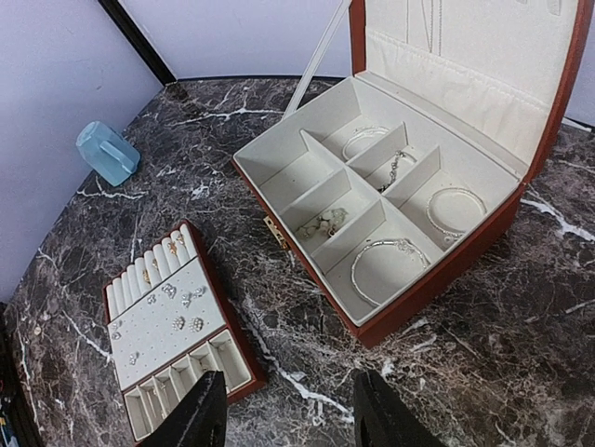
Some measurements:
<question>Pixel (425, 332) — depth, in inches?</question>
<answer>9.0 inches</answer>
<question>I'm checking: pixel (328, 50) further than 10 inches from the camera? (yes/no)</question>
<answer>Yes</answer>
<question>Report the point-to-point distance between pixel (64, 303) and pixel (230, 75). Give it in inches.</question>
<answer>21.6 inches</answer>
